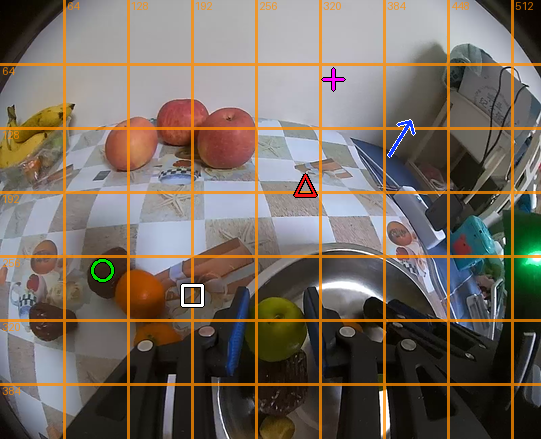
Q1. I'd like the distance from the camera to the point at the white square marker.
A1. 0.156m

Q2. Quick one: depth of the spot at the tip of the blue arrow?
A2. 0.411m

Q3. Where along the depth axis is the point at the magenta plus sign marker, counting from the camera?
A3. 0.312m

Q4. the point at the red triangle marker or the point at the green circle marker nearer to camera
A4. the point at the green circle marker

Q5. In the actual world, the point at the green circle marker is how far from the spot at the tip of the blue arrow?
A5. 0.678m

